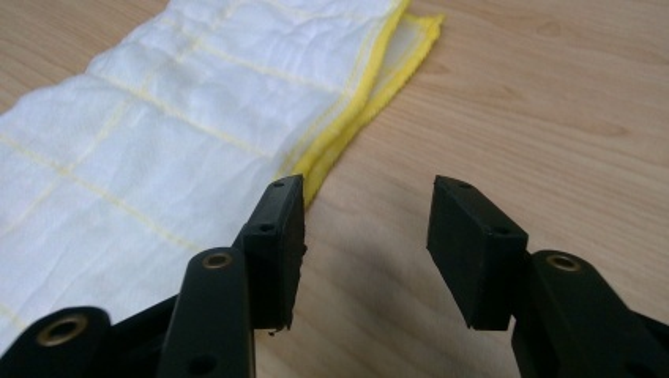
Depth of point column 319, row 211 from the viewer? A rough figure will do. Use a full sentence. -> The range from the camera to point column 319, row 211 is 5 inches.
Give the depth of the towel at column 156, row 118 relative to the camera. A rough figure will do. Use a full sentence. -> Along the camera's viewing axis, the towel at column 156, row 118 is 6 inches out.
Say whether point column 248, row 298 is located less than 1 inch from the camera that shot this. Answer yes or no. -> no
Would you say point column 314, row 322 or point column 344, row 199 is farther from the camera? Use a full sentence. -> Between point column 314, row 322 and point column 344, row 199, the one lying at greater depth is point column 344, row 199.
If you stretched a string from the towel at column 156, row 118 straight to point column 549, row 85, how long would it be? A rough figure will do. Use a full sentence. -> Going straight from the towel at column 156, row 118 to point column 549, row 85 covers 7 inches.
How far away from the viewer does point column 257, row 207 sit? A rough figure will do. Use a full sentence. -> Along the camera's viewing axis, point column 257, row 207 is 3 inches out.
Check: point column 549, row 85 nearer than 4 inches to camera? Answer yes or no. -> no
